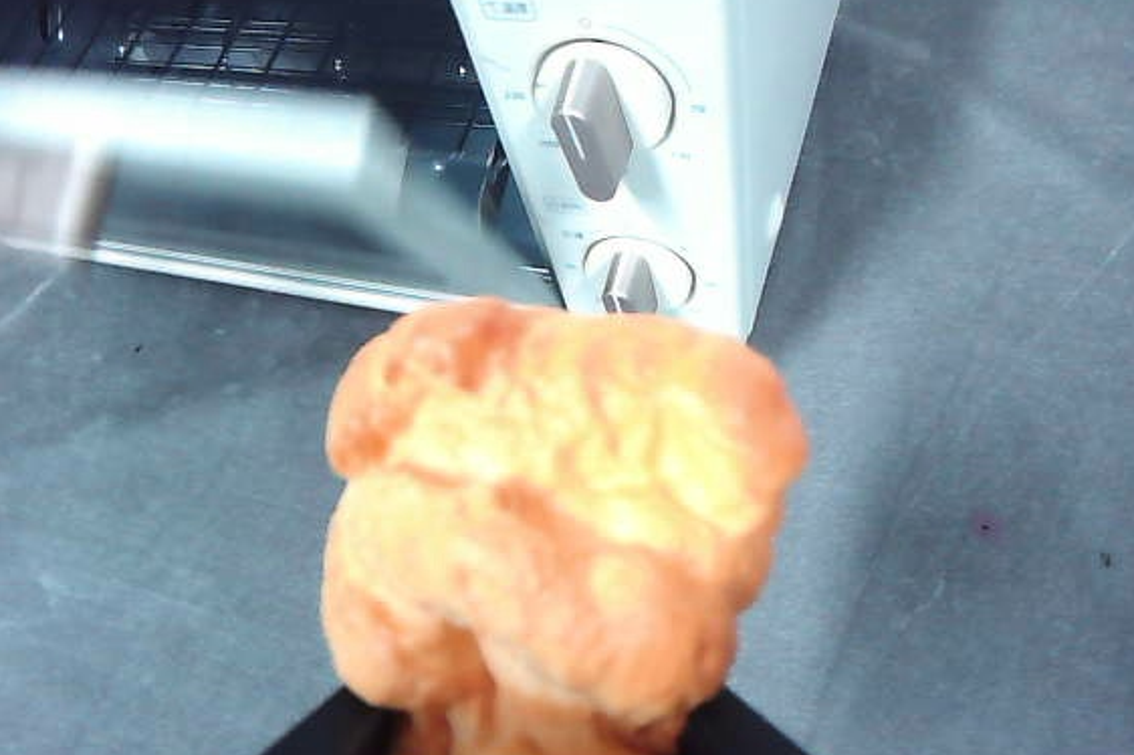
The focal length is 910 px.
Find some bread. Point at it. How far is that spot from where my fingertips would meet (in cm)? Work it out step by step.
Where the fingertips would meet: pixel (533, 672), depth ≈ 12.3 cm
Bread: pixel (557, 517), depth ≈ 8.5 cm
Ahead = object depth - fingertip depth = 8.5 - 12.3 = -3.8 cm
Right of the fingertips ≈ 0.2 cm
Down from the fingertips ≈ -2.4 cm
Distance = √(ahead² + right² + down²) = √((-3.8)² + 0.2² + (-2.4)²) = 4.5 cm
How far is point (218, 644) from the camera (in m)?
0.369
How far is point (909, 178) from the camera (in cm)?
38.7
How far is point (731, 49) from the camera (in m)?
0.211
